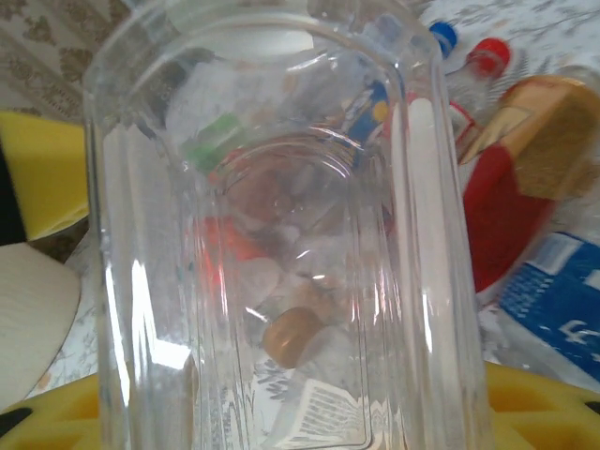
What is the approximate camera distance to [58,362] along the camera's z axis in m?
0.432

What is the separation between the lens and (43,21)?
596mm

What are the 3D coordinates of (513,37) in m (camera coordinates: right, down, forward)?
(0.196, -0.173, 0.336)

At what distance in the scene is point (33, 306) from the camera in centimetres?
40.8

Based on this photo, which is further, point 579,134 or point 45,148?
point 579,134

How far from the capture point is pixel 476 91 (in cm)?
27.3

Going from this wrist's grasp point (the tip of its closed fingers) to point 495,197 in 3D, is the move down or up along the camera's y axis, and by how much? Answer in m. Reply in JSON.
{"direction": "up", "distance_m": 0.050}

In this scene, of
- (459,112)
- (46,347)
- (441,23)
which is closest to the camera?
(459,112)

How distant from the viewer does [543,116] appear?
0.200 metres

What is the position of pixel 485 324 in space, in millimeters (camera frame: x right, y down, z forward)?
(110, 60, 219)

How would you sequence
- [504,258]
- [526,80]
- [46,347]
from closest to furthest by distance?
[504,258]
[526,80]
[46,347]

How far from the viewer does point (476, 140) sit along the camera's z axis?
8.22 inches

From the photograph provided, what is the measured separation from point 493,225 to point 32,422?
196 mm

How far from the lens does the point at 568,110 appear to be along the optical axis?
0.659ft

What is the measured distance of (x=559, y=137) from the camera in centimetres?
19.9

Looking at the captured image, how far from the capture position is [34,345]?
1.339ft

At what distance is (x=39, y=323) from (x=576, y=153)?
0.521 meters

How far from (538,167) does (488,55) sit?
0.443 ft

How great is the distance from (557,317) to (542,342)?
13 millimetres

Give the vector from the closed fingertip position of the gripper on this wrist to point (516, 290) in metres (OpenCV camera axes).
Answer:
(0.101, -0.004, 0.081)

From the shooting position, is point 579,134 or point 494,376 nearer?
point 494,376

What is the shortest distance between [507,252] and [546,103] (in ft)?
0.293

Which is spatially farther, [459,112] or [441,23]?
[441,23]

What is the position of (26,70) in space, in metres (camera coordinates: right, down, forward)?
(-0.448, -0.250, 0.587)

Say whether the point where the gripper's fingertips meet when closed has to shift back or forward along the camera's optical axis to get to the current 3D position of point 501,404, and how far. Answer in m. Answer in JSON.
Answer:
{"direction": "back", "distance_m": 0.023}

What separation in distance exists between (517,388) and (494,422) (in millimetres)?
14

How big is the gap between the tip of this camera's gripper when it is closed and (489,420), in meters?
0.046
